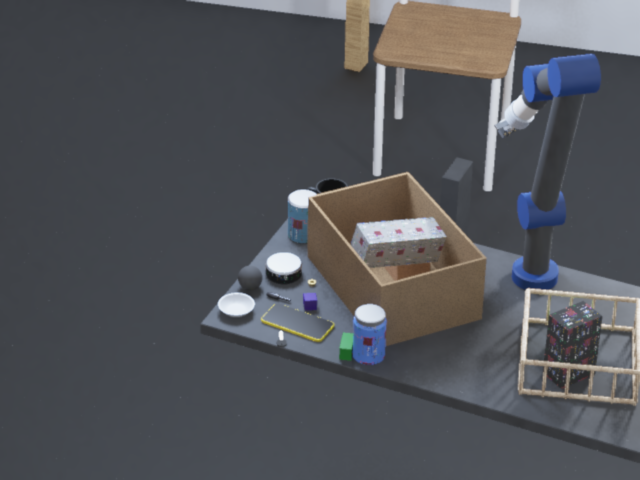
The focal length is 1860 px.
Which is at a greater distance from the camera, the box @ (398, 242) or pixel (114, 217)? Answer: Pixel (114, 217) lies farther out.
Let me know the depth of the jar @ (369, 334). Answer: The jar @ (369, 334) sits about 13.1 feet away.
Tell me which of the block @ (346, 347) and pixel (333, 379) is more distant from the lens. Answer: I think pixel (333, 379).
